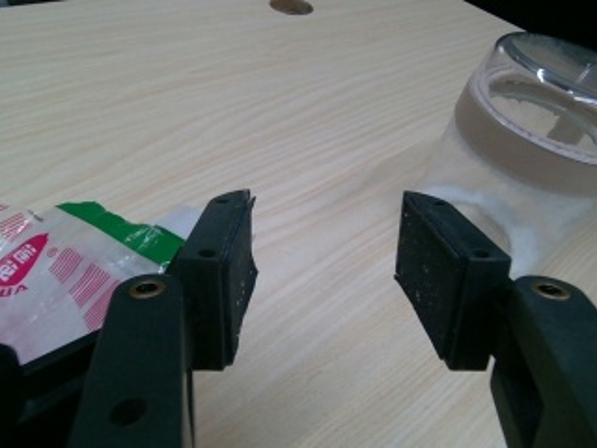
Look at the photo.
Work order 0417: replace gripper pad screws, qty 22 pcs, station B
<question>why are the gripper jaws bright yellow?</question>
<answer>They aren't yellow, the gripper jaws are black.</answer>
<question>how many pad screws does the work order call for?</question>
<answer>22 pcs</answer>
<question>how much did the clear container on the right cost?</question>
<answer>Can't tell from a photo.</answer>
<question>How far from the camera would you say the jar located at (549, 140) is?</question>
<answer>about 0.160 m</answer>
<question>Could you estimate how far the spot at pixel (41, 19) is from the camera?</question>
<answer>about 0.351 m</answer>
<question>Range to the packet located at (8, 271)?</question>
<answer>about 0.137 m</answer>
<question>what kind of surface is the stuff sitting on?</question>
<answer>It's on a light tabletop with a wood-grain look.</answer>
